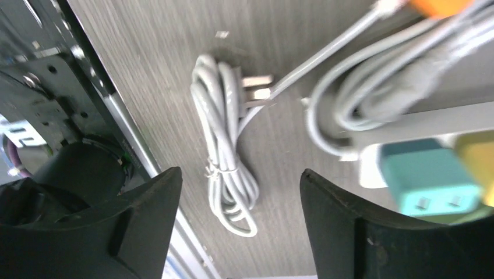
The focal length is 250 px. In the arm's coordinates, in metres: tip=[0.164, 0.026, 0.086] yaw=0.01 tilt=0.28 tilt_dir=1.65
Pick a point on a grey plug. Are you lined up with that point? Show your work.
Grey plug: pixel (239, 93)
Going straight down, the gripper lands at: (241, 127)
Gap right in the image ≈ -0.002 m
Gap up in the image ≈ 0.024 m
Image right, in the arm's axes = (cos(yaw), sin(yaw)) = (cos(0.01), sin(0.01)) = (1.000, 0.010)
Image up, in the arm's axes = (-sin(yaw), cos(yaw)) = (-0.010, 1.000)
Move = gap right × image right + gap up × image up = -0.002 × (1.000, 0.010) + 0.024 × (-0.010, 1.000) = (-0.002, 0.024) m
Goal = tip + move = (0.164, 0.026) + (-0.002, 0.024) = (0.162, 0.050) m
Length of the move = √((-0.002)² + 0.024²) = 0.024 m
Lined up (within 0.02 m)? 0.024 ≥ 0.02, so no
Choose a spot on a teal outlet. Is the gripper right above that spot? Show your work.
Teal outlet: pixel (430, 177)
Going straight down, the gripper lands at: (241, 127)
Gap right in the image ≈ 0.119 m
Gap up in the image ≈ -0.006 m
Image right, in the arm's axes = (cos(yaw), sin(yaw)) = (cos(0.01), sin(0.01)) = (1.000, 0.010)
Image up, in the arm's axes = (-sin(yaw), cos(yaw)) = (-0.010, 1.000)
Move = gap right × image right + gap up × image up = 0.119 × (1.000, 0.010) + (-0.006) × (-0.010, 1.000) = (0.119, -0.005) m
Goal = tip + move = (0.164, 0.026) + (0.119, -0.005) = (0.283, 0.021) m
Length of the move = √(0.119² + (-0.005)²) = 0.119 m
Lined up (within 0.02 m)? 0.119 ≥ 0.02, so no
